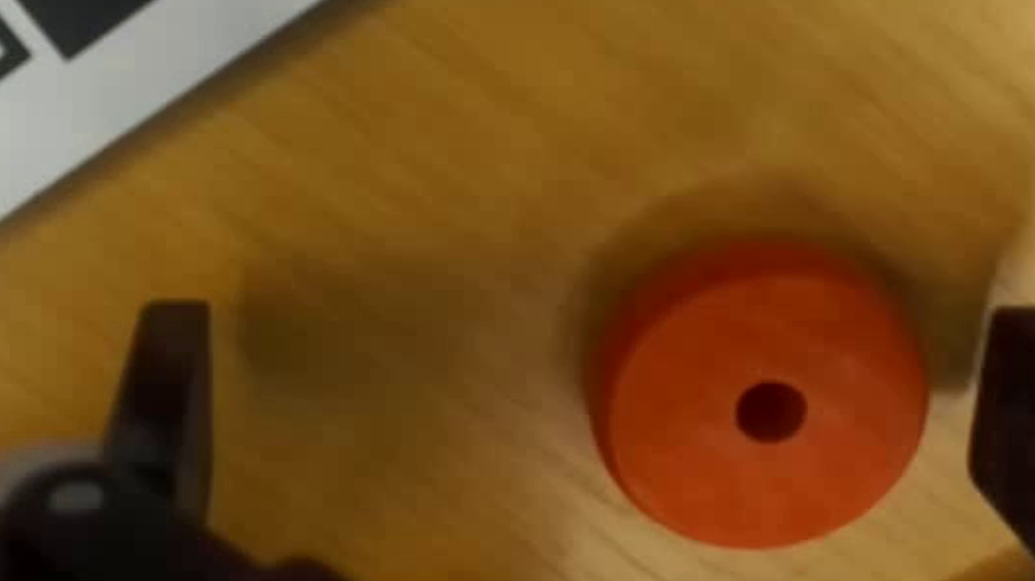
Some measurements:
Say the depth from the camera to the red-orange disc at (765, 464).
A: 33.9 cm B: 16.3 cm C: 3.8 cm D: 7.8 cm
B
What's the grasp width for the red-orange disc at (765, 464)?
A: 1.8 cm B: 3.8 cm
B
